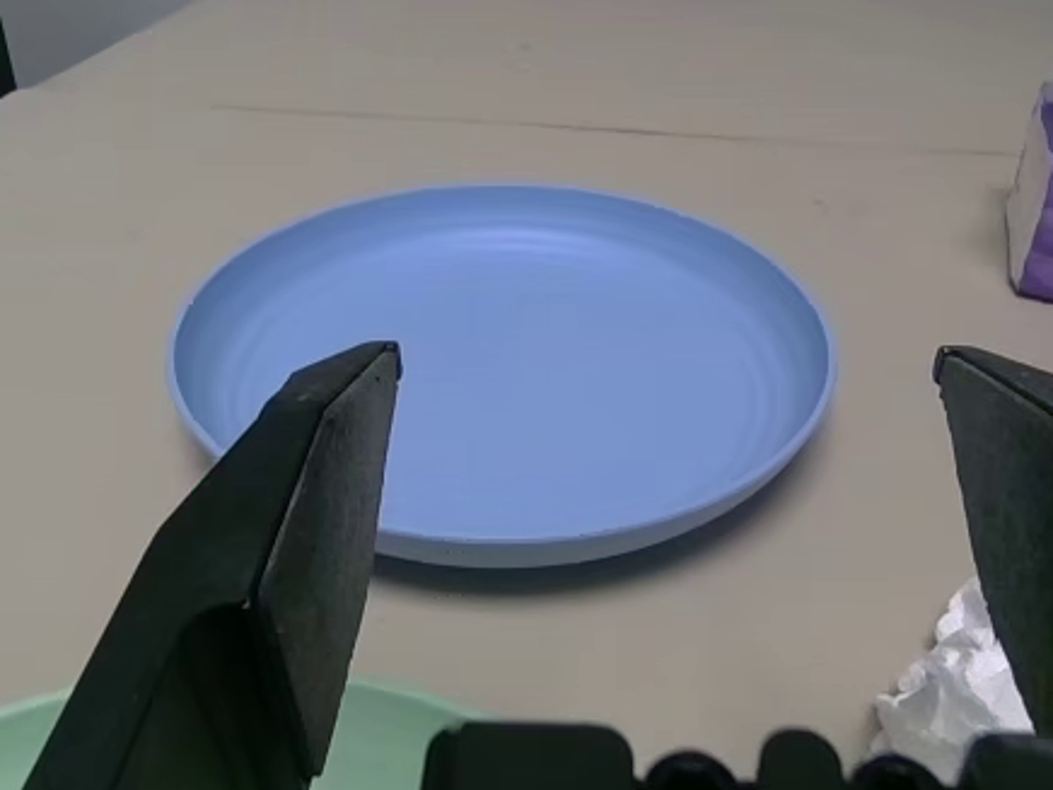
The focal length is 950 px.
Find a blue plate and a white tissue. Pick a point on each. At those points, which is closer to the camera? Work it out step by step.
Blue plate: pixel (617, 368), depth ≈ 28.9 cm
White tissue: pixel (955, 694), depth ≈ 17.8 cm
Compare the depths: 17.8 < 28.9
Closer: white tissue
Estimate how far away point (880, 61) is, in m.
0.64
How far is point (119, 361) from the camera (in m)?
0.29
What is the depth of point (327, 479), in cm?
9.4
